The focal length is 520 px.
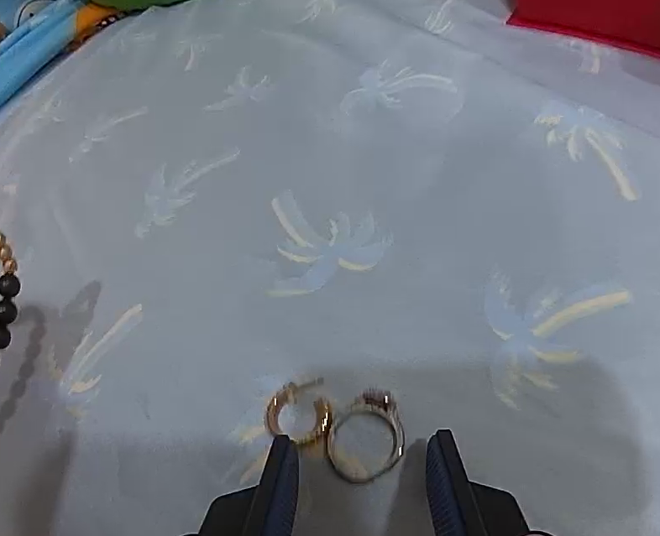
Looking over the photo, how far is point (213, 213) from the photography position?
20.2 cm

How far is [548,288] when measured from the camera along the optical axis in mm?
146

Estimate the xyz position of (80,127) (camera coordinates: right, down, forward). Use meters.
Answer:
(-0.157, -0.091, 0.294)

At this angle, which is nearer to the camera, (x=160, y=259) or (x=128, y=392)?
(x=128, y=392)

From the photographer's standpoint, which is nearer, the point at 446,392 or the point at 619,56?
the point at 446,392

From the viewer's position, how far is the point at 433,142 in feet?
0.652

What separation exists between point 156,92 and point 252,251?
0.558 ft

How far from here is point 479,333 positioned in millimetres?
142

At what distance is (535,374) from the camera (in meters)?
0.130

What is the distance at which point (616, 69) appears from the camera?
21.3cm

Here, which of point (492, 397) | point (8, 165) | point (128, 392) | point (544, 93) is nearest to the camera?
point (492, 397)

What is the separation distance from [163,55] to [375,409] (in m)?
0.303

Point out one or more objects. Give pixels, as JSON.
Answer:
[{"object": "ring", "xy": [366, 439]}]

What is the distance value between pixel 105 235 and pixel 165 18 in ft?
0.866

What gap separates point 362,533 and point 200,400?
6.3 cm

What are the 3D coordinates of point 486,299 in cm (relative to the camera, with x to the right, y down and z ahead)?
(4.6, 0.9, 14.9)

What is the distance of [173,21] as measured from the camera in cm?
37.9

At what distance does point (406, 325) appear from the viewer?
0.492 ft
